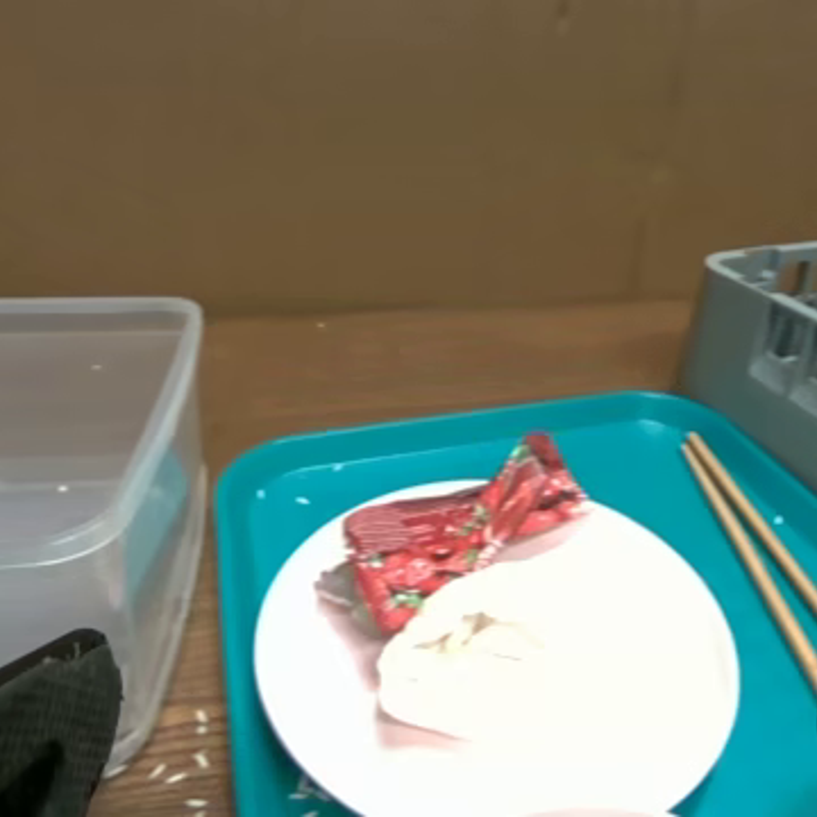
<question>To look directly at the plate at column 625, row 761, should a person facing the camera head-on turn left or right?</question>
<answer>left</answer>
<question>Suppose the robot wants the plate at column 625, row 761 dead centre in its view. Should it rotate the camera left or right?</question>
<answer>right</answer>
